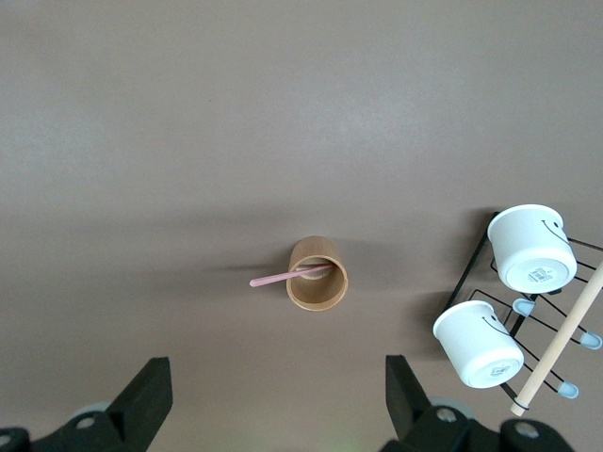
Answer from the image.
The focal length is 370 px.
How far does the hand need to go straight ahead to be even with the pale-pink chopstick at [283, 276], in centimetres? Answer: 31.8 cm.
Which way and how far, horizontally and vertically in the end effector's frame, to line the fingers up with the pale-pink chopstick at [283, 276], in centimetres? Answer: 1.3 cm to the left, then 4.2 cm down.
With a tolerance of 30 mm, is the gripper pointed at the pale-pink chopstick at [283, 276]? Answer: No.
